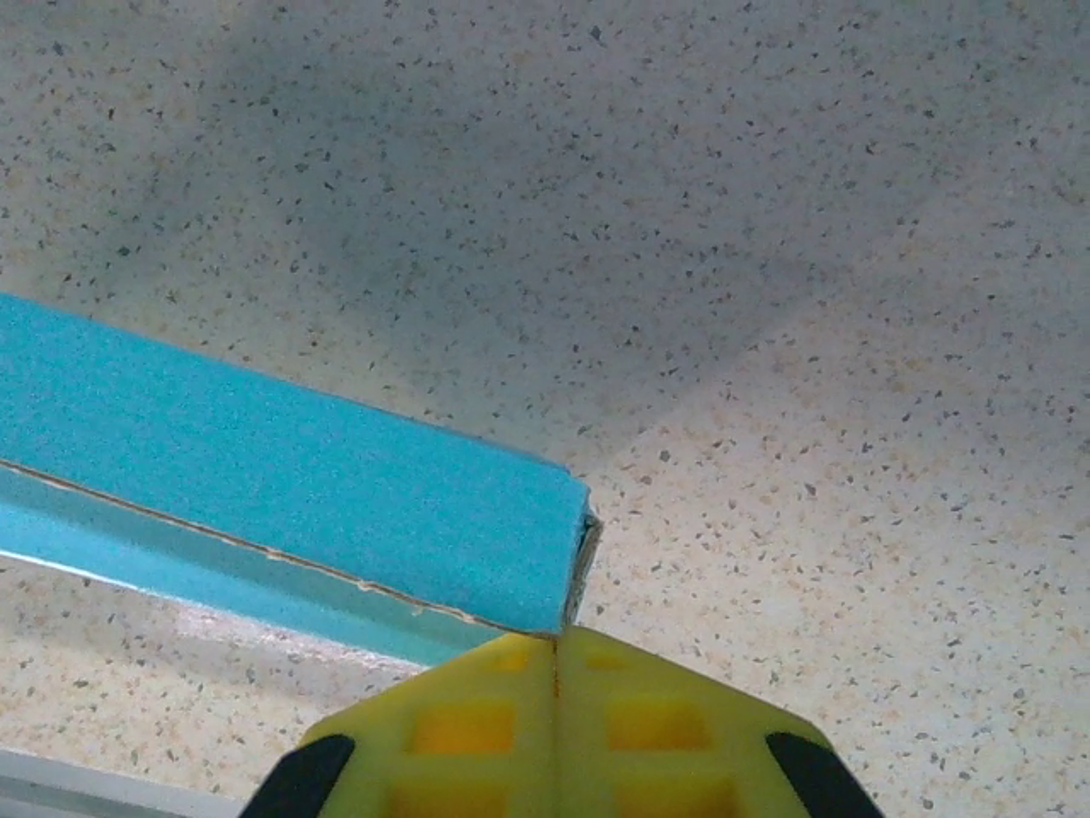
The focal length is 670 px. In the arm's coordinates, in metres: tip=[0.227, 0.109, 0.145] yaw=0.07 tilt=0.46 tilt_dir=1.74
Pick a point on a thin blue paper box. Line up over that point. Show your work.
Thin blue paper box: pixel (172, 472)
Spot straight below the gripper: (573, 515)
Gap right in the image ~ -0.056 m
Gap up in the image ~ 0.027 m
Image right, in the arm's axes = (cos(yaw), sin(yaw)) = (cos(0.07), sin(0.07)) = (0.998, 0.070)
Image up, in the arm's axes = (-sin(yaw), cos(yaw)) = (-0.070, 0.998)
Move = gap right * image right + gap up * image up = -0.056 * (0.998, 0.070) + 0.027 * (-0.070, 0.998) = (-0.058, 0.023) m
New position = tip + move = (0.227, 0.109) + (-0.058, 0.023) = (0.169, 0.132) m
Length of the move = sqrt((-0.058)**2 + 0.023**2) = 0.062 m
Lined up to begin with (within 0.02 m)? 0.062 >= 0.02, so no
